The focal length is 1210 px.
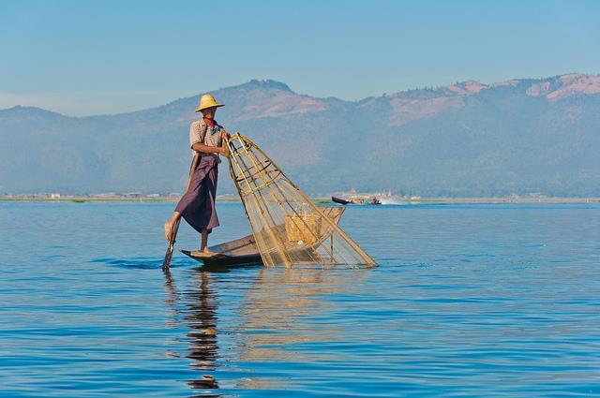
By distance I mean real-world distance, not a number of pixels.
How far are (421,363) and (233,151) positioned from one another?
12502 millimetres

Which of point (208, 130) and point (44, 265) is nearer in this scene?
point (208, 130)

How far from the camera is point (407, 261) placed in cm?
3056

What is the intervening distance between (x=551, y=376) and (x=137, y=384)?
4133 mm

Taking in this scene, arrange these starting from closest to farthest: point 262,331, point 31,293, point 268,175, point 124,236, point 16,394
point 16,394
point 262,331
point 31,293
point 268,175
point 124,236

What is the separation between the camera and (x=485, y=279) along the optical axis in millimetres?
24531

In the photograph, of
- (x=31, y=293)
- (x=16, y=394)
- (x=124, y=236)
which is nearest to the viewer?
(x=16, y=394)

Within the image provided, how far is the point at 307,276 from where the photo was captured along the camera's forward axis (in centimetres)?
2403

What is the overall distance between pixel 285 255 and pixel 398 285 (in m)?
4.62

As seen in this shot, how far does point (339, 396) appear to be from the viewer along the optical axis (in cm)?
1116

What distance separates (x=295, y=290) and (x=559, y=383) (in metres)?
9.42

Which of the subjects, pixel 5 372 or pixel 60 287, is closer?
pixel 5 372

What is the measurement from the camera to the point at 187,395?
11.1 m

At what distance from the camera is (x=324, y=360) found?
13039mm

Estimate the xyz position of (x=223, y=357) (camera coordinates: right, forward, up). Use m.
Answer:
(-0.83, 13.16, -1.72)

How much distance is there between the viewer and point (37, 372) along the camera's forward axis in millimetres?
12297

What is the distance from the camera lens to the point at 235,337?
1471 cm

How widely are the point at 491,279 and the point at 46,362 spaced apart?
13.4 metres

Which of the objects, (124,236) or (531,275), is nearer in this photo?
(531,275)

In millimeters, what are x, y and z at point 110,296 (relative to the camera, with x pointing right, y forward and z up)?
(-3191, 20312, -1639)

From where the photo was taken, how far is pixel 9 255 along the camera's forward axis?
34688 mm

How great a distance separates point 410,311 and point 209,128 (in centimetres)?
818

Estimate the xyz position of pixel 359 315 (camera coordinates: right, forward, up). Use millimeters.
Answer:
(853, 17312, -1665)
